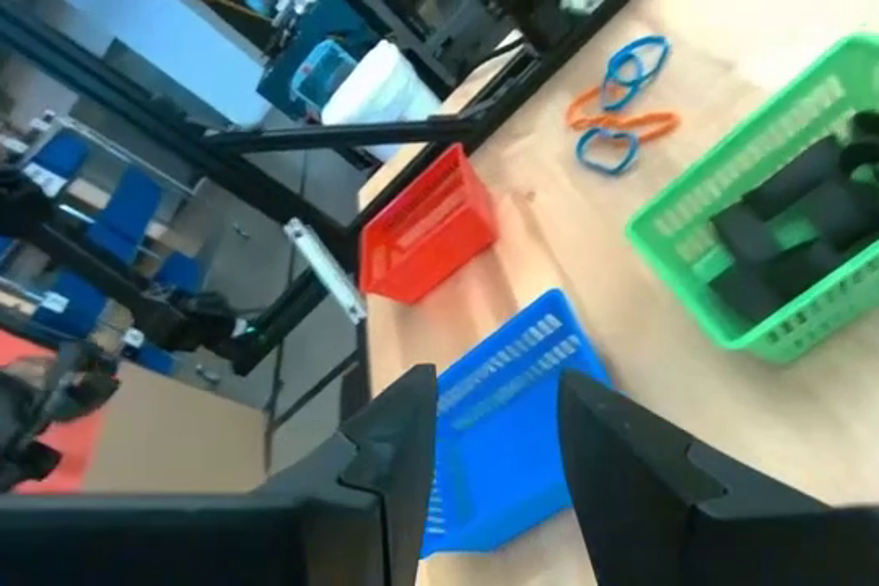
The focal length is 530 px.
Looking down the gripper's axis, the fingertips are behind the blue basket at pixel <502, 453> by twenty-one centimetres.
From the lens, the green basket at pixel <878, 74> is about twenty-six centimetres away.
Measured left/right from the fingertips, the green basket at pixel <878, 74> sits twenty-one centimetres right.
